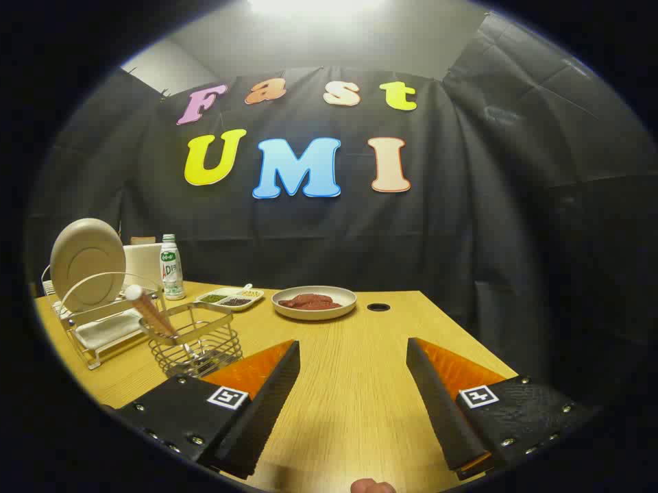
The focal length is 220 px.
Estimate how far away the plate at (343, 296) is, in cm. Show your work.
Physical size ≈ 20.1 cm
Edges: (272, 302), (356, 302)
Size in pixels = 356 − 272 = 84 px
Depth = focal length × physical size ÷ size in pixels = 220 × 20.1 ÷ 84 = 52.6 cm
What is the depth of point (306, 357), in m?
0.280
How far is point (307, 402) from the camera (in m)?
0.179
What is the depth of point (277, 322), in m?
0.411
